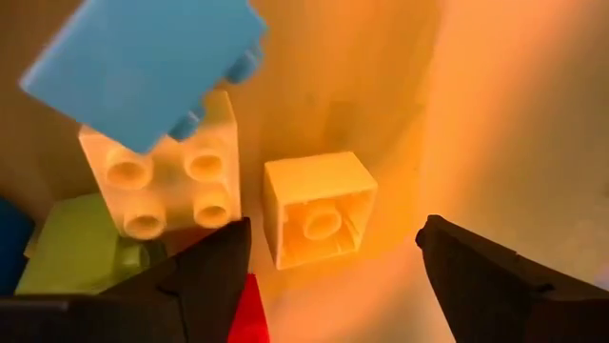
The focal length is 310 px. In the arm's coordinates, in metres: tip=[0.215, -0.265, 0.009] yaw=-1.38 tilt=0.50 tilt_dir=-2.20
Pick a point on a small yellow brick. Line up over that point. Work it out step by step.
Small yellow brick: at (319, 210)
Where the gripper would land: (335, 228)
Error right in the image ≈ -0.007 m
Error up in the image ≈ 0.013 m
Image right, in the arm's axes = (cos(yaw), sin(yaw)) = (cos(-1.38), sin(-1.38)) = (0.190, -0.982)
Image up, in the arm's axes = (-sin(yaw), cos(yaw)) = (0.982, 0.190)
Move = error right × image right + error up × image up = -0.007 × (0.190, -0.982) + 0.013 × (0.982, 0.190) = (0.011, 0.009) m
Goal = tip + move = (0.215, -0.265) + (0.011, 0.009) = (0.226, -0.256) m
Length of the move = √(0.011² + 0.009²) = 0.014 m
Lined up before moving (within 0.02 m)? 0.014 < 0.02, so yes
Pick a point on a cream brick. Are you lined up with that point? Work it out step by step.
Cream brick: at (163, 181)
Where the gripper would land: (335, 228)
Error right in the image ≈ -0.047 m
Error up in the image ≈ 0.039 m
Image right, in the arm's axes = (cos(yaw), sin(yaw)) = (cos(-1.38), sin(-1.38)) = (0.190, -0.982)
Image up, in the arm's axes = (-sin(yaw), cos(yaw)) = (0.982, 0.190)
Move = error right × image right + error up × image up = -0.047 × (0.190, -0.982) + 0.039 × (0.982, 0.190) = (0.029, 0.054) m
Goal = tip + move = (0.215, -0.265) + (0.029, 0.054) = (0.244, -0.211) m
Length of the move = √(0.029² + 0.054²) = 0.061 m
Lined up (within 0.02 m)? 0.061 ≥ 0.02, so no
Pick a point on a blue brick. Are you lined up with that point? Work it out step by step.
Blue brick: at (143, 66)
Where the gripper would land: (335, 228)
Error right in the image ≈ -0.041 m
Error up in the image ≈ 0.068 m
Image right, in the arm's axes = (cos(yaw), sin(yaw)) = (cos(-1.38), sin(-1.38)) = (0.190, -0.982)
Image up, in the arm's axes = (-sin(yaw), cos(yaw)) = (0.982, 0.190)
Move = error right × image right + error up × image up = -0.041 × (0.190, -0.982) + 0.068 × (0.982, 0.190) = (0.059, 0.053) m
Goal = tip + move = (0.215, -0.265) + (0.059, 0.053) = (0.274, -0.212) m
Length of the move = √(0.059² + 0.053²) = 0.079 m
Lined up (within 0.02 m)? 0.079 ≥ 0.02, so no
